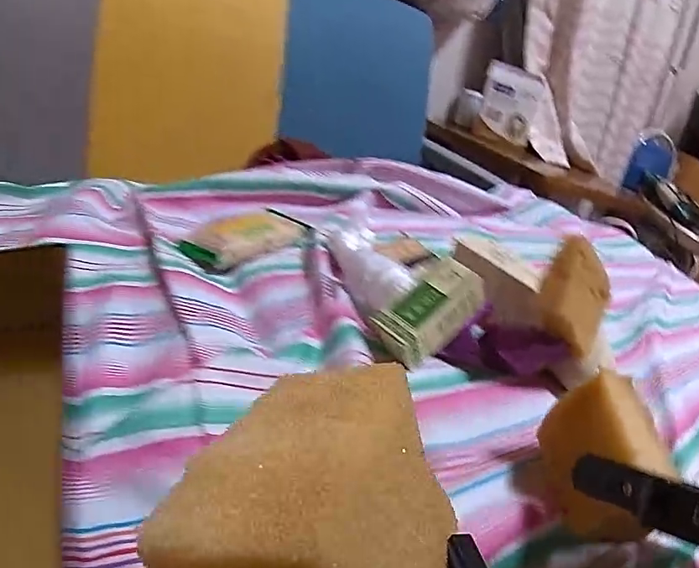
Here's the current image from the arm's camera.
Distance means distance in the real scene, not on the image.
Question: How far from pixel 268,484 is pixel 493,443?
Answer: approx. 22.6 centimeters

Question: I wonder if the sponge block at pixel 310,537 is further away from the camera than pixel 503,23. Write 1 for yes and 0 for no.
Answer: 0

